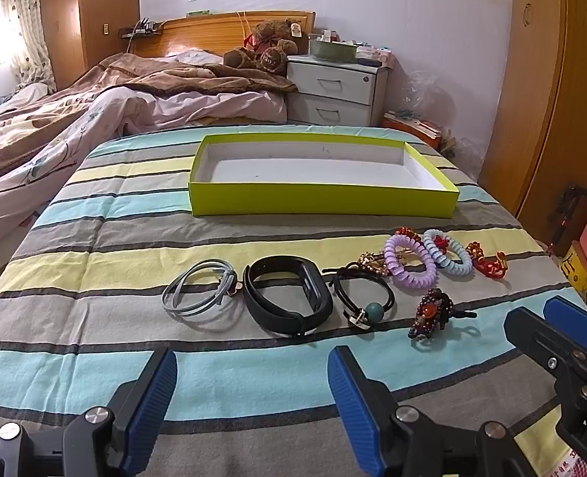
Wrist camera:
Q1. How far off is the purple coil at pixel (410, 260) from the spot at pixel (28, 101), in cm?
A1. 267.0 cm

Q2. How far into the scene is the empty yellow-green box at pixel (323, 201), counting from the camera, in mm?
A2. 295 mm

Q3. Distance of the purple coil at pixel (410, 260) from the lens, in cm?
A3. 26.1 cm

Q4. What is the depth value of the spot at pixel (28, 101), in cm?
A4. 158.8 cm

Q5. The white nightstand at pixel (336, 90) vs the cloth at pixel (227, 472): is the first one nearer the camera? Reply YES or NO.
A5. NO

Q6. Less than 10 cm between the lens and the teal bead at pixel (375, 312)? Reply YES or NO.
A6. NO

